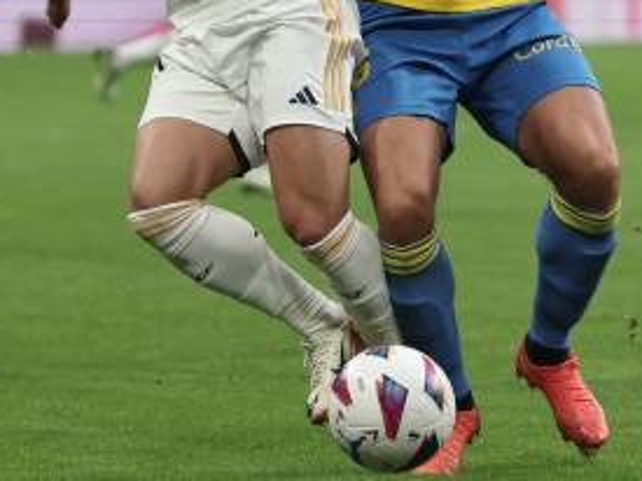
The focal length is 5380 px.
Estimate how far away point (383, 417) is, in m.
12.77
